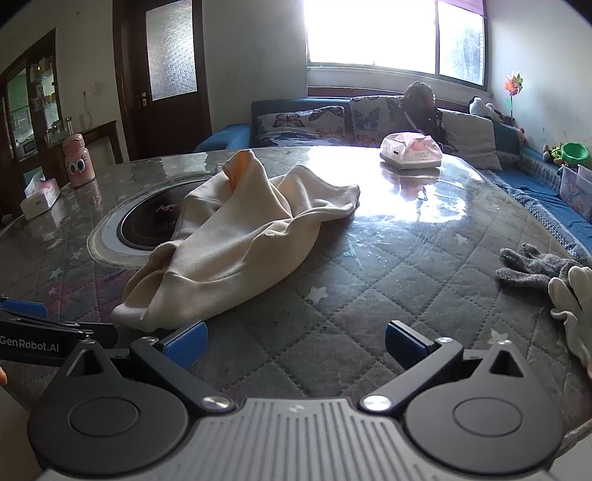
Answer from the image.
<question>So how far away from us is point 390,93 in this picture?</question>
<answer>Roughly 202.7 centimeters from the viewpoint.</answer>
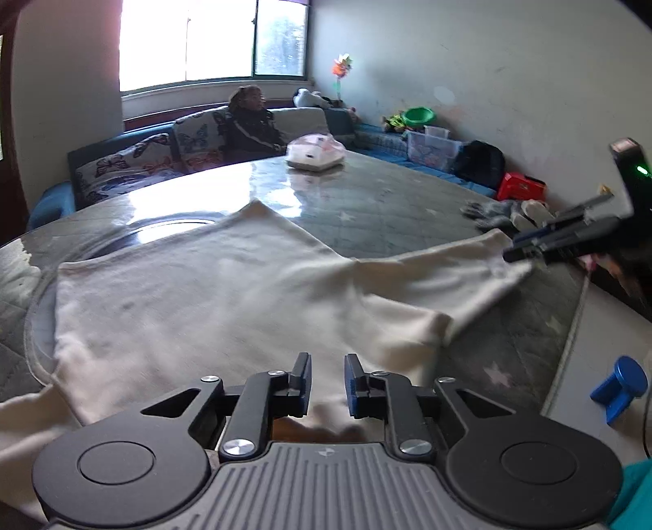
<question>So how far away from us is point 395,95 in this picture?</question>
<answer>Roughly 217.9 centimeters from the viewpoint.</answer>
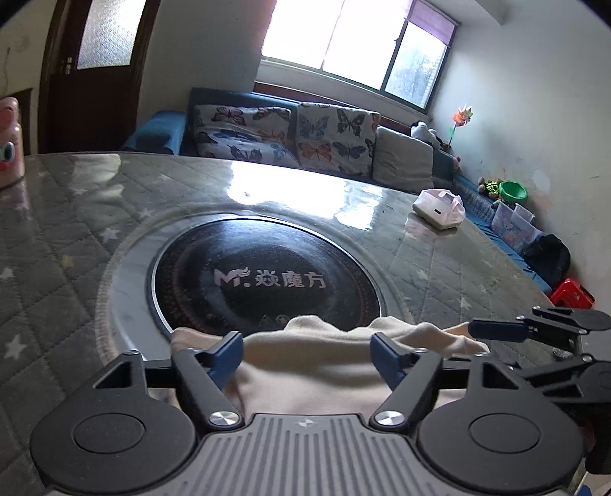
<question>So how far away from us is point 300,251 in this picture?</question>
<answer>Roughly 32.4 centimeters from the viewpoint.</answer>
